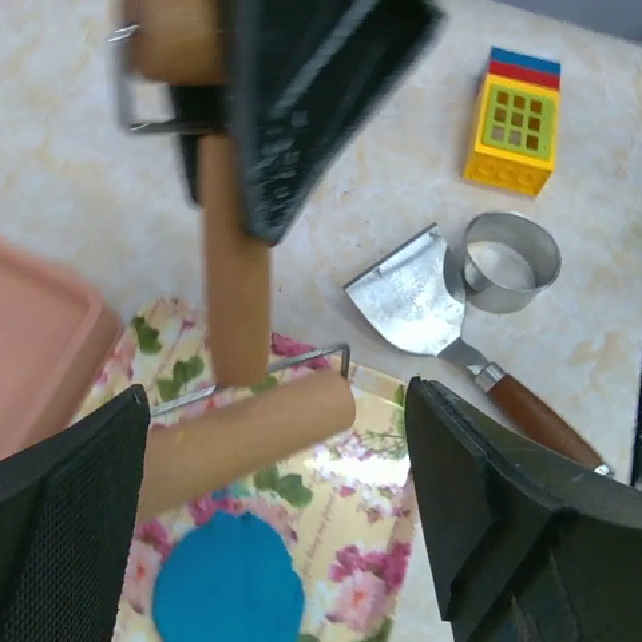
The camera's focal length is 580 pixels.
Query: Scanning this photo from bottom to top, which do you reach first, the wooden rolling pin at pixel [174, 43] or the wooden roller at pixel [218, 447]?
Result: The wooden roller.
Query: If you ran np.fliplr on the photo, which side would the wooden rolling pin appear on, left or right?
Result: Right.
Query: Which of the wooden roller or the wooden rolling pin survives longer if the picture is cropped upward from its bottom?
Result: The wooden rolling pin.
